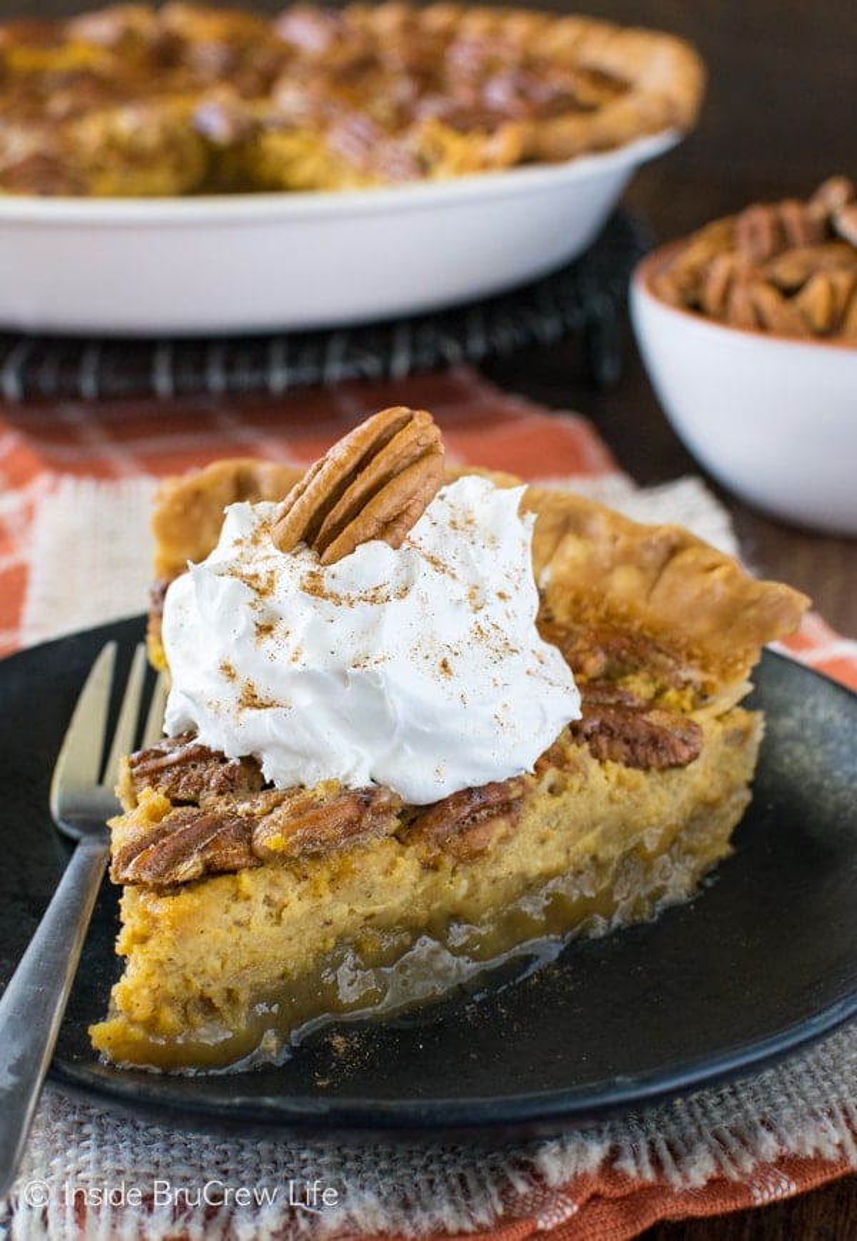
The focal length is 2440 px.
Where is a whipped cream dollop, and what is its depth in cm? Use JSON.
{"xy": [372, 650], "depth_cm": 35.7}
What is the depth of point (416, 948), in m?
0.363
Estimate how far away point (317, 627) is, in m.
0.357
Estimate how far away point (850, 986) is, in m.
0.338
